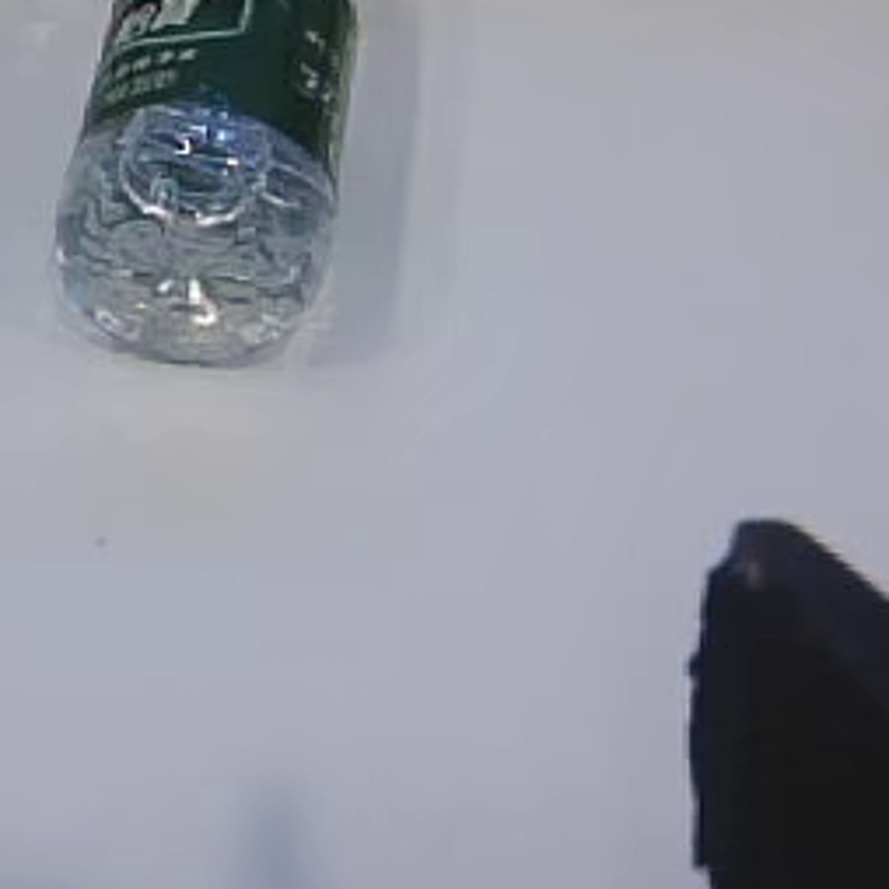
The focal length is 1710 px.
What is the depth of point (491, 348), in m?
0.400
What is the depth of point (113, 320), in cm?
38.3
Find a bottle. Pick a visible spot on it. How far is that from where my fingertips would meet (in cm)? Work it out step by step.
Where the fingertips would meet: pixel (245, 577), depth ≈ 12.1 cm
Bottle: pixel (197, 197), depth ≈ 35.4 cm
Ahead = object depth - fingertip depth = 35.4 - 12.1 = 23.3 cm
Right of the fingertips ≈ -1.2 cm
Down from the fingertips ≈ -3.0 cm
Distance = √(ahead² + right² + down²) = √(23.3² + (-1.2)² + (-3.0)²) = 23.5 cm
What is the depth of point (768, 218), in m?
0.427
